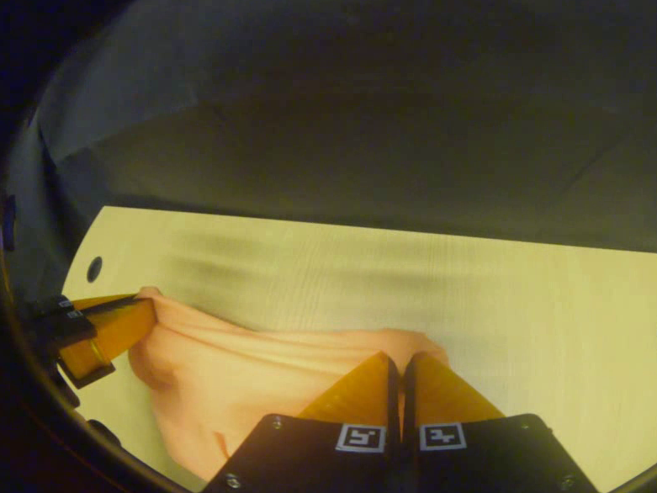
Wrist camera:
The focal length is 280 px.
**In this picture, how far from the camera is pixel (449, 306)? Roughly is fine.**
24 centimeters

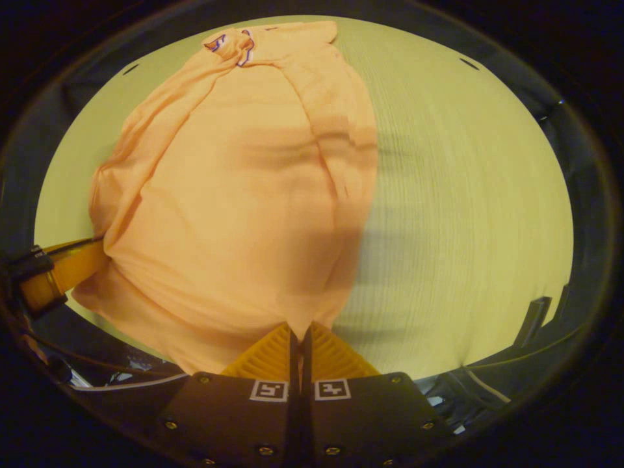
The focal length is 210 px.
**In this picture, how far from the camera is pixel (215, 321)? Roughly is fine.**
13 centimeters

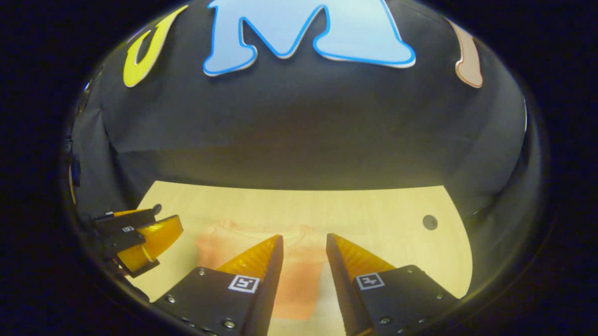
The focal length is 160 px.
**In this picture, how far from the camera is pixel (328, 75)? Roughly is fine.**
25 centimeters

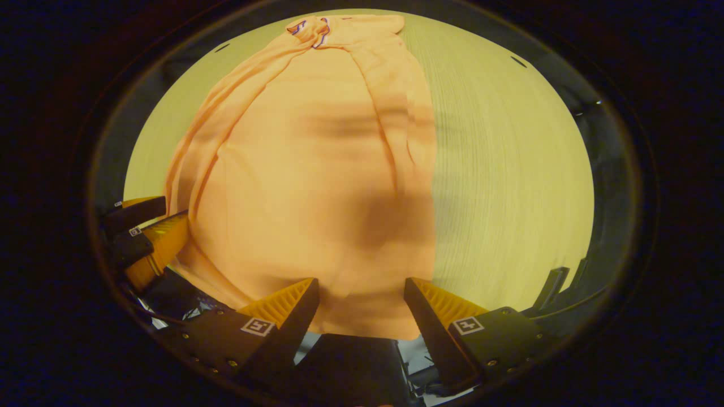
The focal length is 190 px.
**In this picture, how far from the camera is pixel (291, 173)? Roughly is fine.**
14 centimeters

